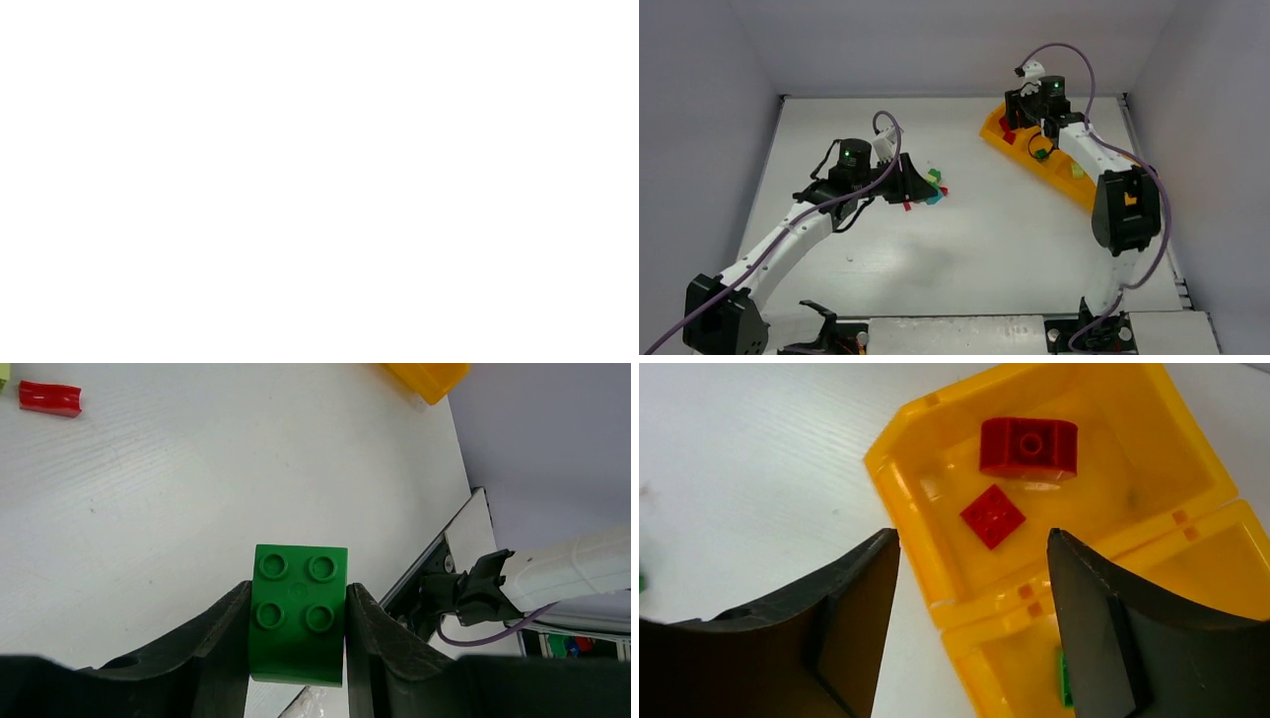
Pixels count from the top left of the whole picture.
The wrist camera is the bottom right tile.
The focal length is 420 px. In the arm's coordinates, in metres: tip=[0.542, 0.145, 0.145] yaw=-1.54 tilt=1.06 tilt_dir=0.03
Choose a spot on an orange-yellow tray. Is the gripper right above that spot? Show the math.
Orange-yellow tray: at (910, 499)
Going straight down, the gripper lands at: (974, 551)
Offset right in the image ≈ -0.038 m
Offset up in the image ≈ 0.029 m
Image right, in the arm's axes = (cos(yaw), sin(yaw)) = (cos(-1.54), sin(-1.54)) = (0.031, -1.000)
Image up, in the arm's axes = (-sin(yaw), cos(yaw)) = (1.000, 0.031)
Move = offset right * image right + offset up * image up = -0.038 * (0.031, -1.000) + 0.029 * (1.000, 0.031) = (0.028, 0.039) m
Goal = tip + move = (0.542, 0.145) + (0.028, 0.039) = (0.570, 0.184) m
Distance to move = sqrt(0.028^2 + 0.039^2) = 0.048 m
Lined up (within 0.02 m)? 0.048 >= 0.02, so no
